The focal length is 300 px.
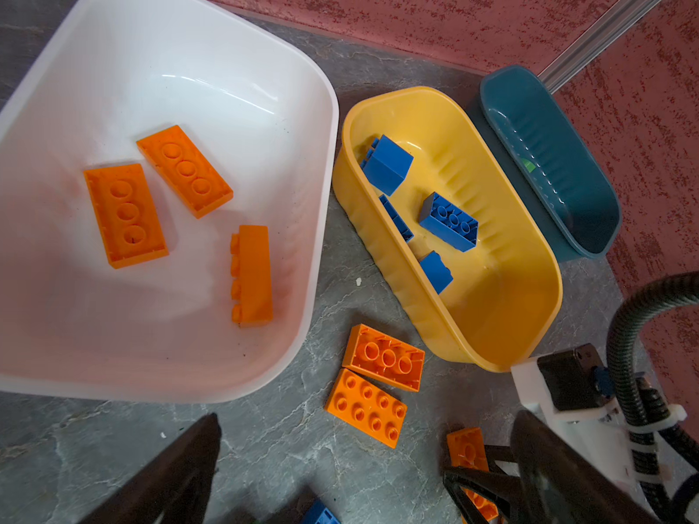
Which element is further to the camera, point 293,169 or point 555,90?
point 555,90

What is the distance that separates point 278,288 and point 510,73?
0.399 meters

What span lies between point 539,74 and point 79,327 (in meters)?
0.753

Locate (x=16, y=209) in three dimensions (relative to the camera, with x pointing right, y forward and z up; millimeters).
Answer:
(-172, 164, 26)

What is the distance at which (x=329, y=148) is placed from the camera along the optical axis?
22.2 cm

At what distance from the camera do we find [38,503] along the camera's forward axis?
165 millimetres

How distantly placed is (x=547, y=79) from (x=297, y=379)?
0.675 meters

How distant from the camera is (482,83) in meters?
0.334

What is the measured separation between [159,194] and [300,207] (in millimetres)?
102

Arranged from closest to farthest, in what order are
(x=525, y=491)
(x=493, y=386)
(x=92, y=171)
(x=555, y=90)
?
1. (x=525, y=491)
2. (x=92, y=171)
3. (x=493, y=386)
4. (x=555, y=90)

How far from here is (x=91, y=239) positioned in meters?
0.204

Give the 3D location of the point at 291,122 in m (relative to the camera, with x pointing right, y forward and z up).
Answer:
(-0.053, 0.278, 0.121)

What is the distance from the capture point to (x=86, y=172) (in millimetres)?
202

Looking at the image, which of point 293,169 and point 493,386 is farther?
point 493,386

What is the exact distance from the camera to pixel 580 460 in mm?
69

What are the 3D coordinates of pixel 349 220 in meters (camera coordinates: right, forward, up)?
(0.001, 0.279, 0.036)

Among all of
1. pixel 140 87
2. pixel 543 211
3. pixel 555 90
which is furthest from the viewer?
pixel 555 90

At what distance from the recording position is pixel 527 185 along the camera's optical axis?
1.065 feet

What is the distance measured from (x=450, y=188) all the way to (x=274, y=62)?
21.9 centimetres

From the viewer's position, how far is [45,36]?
23.4 centimetres

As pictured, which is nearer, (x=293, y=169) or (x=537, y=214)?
(x=293, y=169)

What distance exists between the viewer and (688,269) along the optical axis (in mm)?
426

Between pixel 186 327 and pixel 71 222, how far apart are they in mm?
94
